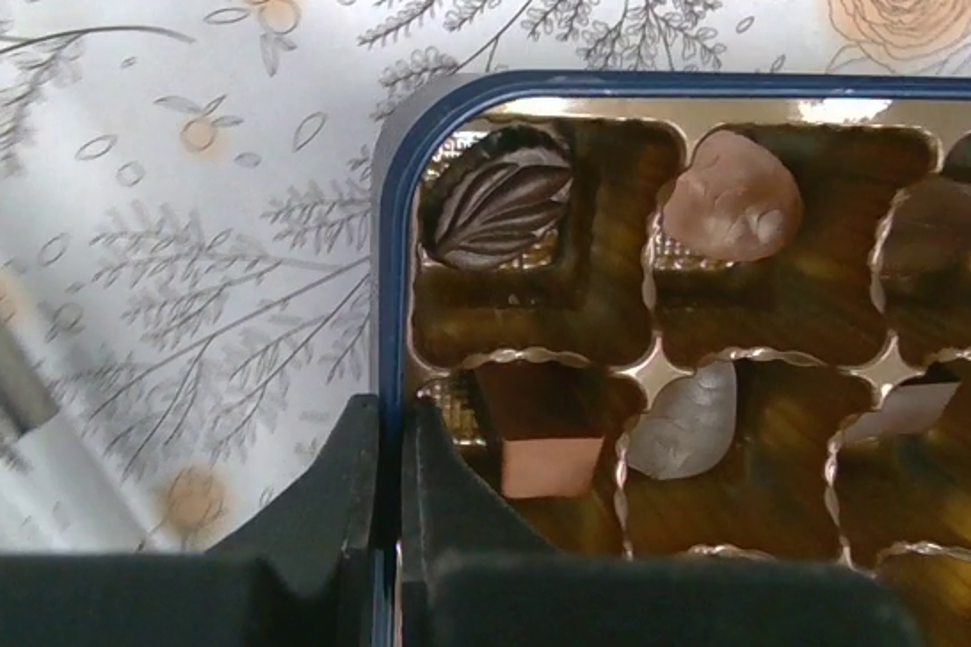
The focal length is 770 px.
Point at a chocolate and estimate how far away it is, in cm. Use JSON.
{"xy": [536, 418], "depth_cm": 15.3}
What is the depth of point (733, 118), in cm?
11.9
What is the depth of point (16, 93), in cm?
20.2
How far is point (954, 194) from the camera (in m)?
0.149
